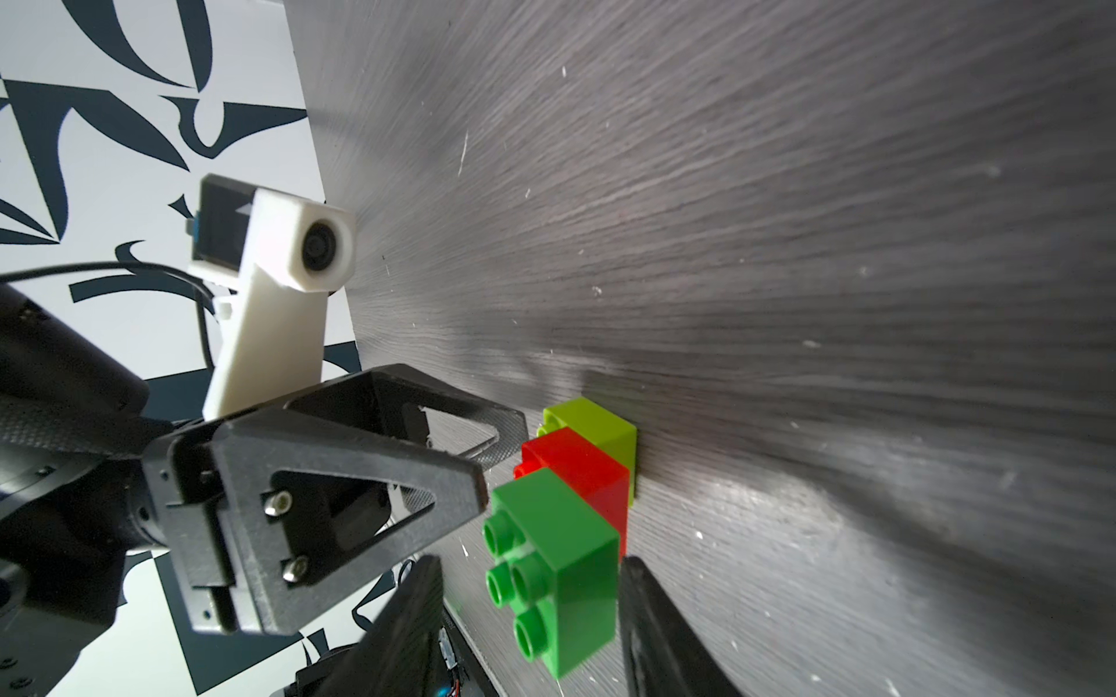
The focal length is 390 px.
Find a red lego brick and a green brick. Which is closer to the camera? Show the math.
Red lego brick: pixel (590, 473), depth: about 11.6 cm
Green brick: pixel (552, 543), depth: about 9.0 cm
Depths: 9.0 < 11.6
Closer: green brick
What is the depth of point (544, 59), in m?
0.14
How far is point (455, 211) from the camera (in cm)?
22.3
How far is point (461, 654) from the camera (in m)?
0.39
